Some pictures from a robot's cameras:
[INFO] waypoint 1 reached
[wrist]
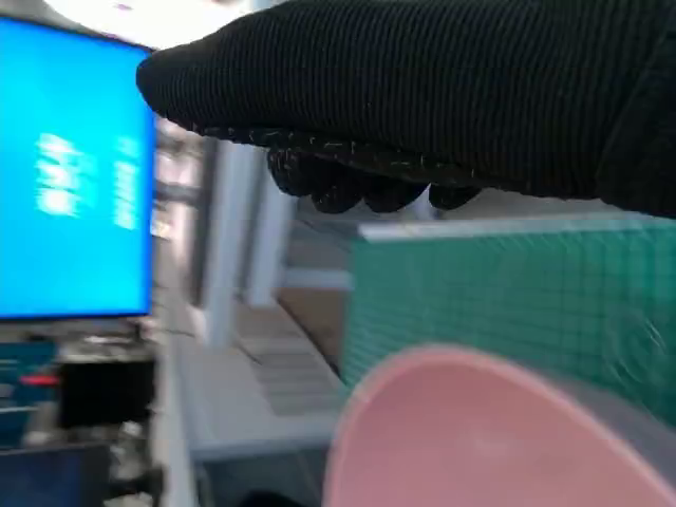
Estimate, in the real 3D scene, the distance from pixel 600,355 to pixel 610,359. That's roughly 5mm.
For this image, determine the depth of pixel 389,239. Roughly 379mm.
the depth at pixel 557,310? About 232mm.
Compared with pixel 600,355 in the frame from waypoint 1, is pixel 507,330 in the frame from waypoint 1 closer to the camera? no
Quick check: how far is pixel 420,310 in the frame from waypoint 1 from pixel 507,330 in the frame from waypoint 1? approx 81mm
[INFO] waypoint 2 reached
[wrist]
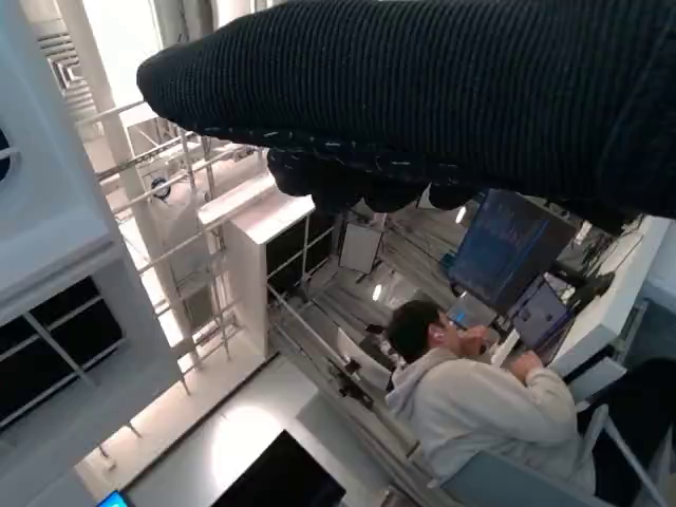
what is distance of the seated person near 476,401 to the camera 1026mm, roughly.
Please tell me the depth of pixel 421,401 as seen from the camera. Depth: 1114mm.
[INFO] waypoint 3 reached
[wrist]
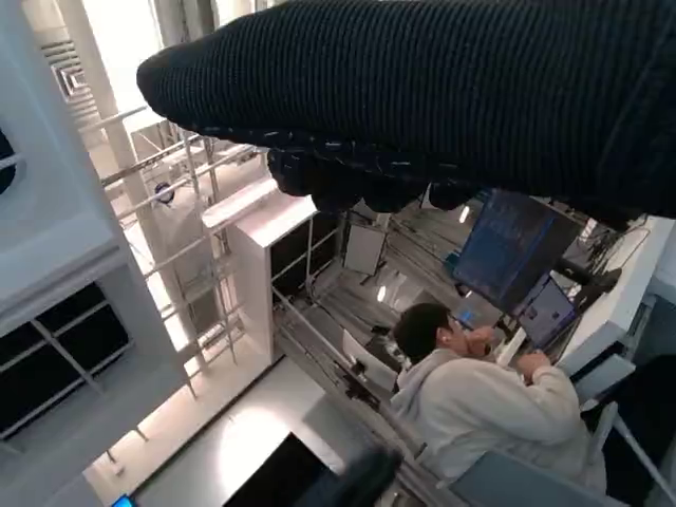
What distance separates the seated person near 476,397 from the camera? Approximately 1024mm.
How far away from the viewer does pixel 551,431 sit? Looks like 968mm.
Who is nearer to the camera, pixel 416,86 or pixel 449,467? Closer: pixel 416,86
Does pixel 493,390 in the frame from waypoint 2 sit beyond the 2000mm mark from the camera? no
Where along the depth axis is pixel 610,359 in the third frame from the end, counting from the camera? Depth: 208mm.
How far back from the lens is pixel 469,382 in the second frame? Its depth is about 1049mm.
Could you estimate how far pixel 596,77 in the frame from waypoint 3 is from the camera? Estimated at 52mm.
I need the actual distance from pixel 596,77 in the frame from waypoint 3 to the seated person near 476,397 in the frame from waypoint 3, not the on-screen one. The distance is about 1084mm.
